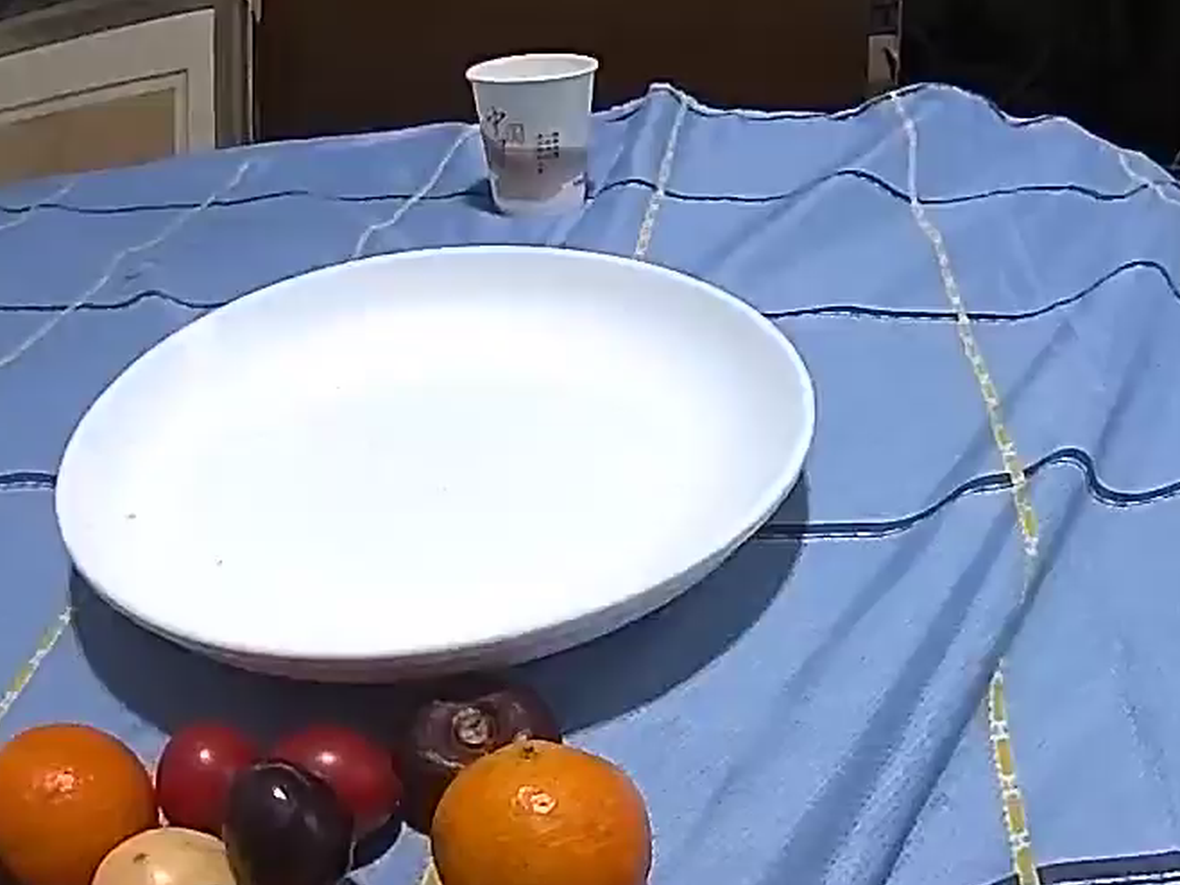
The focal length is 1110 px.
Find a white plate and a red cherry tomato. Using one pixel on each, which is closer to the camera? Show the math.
White plate: pixel (425, 461), depth ~ 37.7 cm
Red cherry tomato: pixel (335, 744), depth ~ 24.9 cm
Depths: 24.9 < 37.7
Closer to the camera: red cherry tomato
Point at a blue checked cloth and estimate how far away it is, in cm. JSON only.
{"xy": [1121, 590], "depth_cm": 32.6}
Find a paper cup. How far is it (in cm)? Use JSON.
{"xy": [534, 97], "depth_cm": 54.7}
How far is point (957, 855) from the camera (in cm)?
25.3
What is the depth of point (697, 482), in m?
0.364
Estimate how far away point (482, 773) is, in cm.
22.7
